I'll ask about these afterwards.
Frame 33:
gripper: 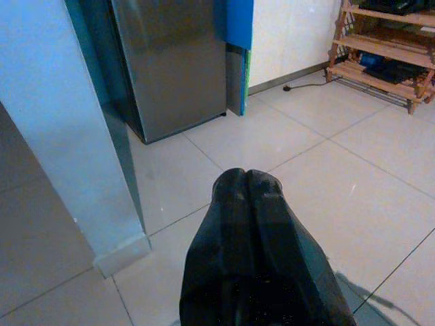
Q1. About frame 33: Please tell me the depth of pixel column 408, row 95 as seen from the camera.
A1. ~58.0 inches

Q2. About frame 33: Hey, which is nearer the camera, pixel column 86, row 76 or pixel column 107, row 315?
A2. pixel column 86, row 76

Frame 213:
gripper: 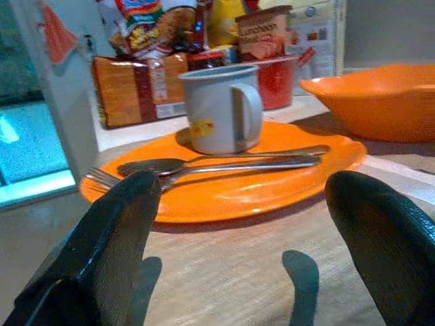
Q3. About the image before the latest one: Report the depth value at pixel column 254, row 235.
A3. ~2.7 inches

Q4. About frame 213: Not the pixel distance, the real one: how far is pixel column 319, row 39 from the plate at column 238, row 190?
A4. ~17.5 inches

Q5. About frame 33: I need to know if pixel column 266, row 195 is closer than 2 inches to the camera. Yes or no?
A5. no

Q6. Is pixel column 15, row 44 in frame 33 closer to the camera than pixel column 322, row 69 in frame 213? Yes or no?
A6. yes

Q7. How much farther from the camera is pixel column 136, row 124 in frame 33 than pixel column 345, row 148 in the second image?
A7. 41.1 inches

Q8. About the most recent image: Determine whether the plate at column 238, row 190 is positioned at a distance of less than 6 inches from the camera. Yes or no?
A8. no

